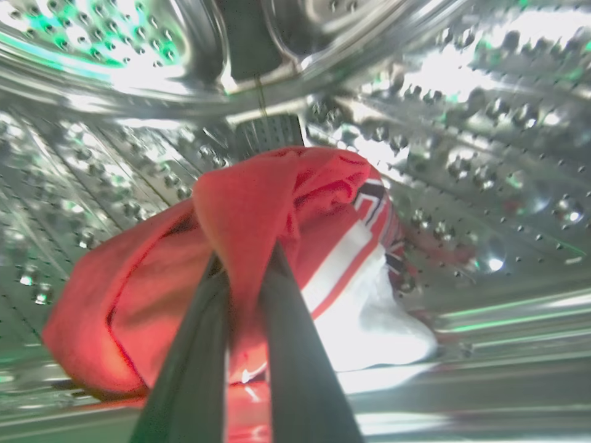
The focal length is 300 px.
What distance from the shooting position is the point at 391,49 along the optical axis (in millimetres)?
282

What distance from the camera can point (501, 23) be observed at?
0.787 feet

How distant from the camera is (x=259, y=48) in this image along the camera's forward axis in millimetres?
280

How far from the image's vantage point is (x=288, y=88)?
309 mm

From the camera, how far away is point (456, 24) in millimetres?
256

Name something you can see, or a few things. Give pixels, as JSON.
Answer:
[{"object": "steel drum", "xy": [47, 172]}, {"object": "red jersey", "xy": [330, 246]}]

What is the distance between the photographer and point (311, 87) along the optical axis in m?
0.308

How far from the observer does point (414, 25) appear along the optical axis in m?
0.268

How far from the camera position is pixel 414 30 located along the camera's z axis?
270 mm
